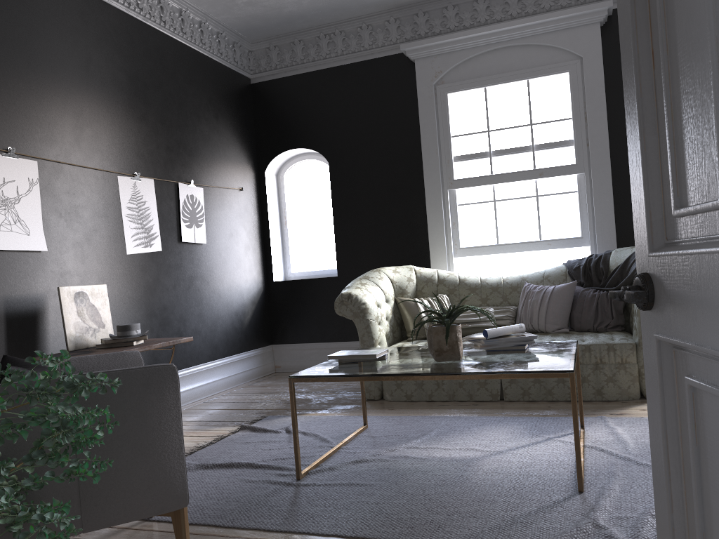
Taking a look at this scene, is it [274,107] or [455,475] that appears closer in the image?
[455,475]

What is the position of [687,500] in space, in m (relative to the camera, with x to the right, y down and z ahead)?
(0.64, 0.42, 1.21)

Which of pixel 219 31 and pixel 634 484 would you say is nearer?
pixel 634 484

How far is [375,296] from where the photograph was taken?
5544mm

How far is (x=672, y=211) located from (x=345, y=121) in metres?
6.18

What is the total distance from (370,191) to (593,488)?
466 cm

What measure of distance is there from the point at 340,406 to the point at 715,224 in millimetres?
4381

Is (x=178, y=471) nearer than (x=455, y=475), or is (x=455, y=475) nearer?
(x=178, y=471)

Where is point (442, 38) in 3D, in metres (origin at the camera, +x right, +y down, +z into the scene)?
(0.85, -2.50, 6.39)

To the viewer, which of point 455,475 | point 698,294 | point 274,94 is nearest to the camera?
point 698,294

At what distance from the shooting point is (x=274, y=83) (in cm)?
734

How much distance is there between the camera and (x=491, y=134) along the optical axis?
642 centimetres

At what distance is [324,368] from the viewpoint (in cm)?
348

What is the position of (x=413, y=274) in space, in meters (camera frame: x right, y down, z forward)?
(0.53, -0.08, 6.06)

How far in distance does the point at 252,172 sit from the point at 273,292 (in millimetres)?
1431

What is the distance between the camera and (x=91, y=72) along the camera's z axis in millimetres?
4998

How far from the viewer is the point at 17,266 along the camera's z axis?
4.22m

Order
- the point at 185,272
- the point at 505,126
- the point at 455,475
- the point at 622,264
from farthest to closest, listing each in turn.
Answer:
the point at 505,126 → the point at 185,272 → the point at 622,264 → the point at 455,475

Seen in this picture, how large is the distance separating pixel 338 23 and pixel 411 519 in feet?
19.0

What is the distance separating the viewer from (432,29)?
662 cm

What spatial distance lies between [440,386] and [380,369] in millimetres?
1898

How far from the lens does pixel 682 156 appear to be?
3.68 feet

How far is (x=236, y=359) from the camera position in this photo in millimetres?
6678
